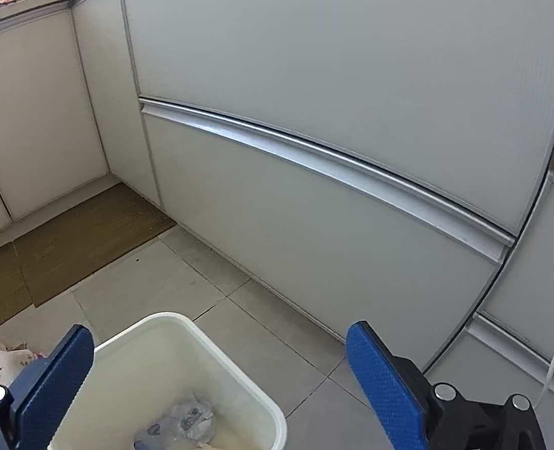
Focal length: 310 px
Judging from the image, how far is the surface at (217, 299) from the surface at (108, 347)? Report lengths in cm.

40.4

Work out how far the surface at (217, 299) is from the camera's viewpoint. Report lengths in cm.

70.9

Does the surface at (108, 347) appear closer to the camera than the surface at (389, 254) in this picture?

Yes.

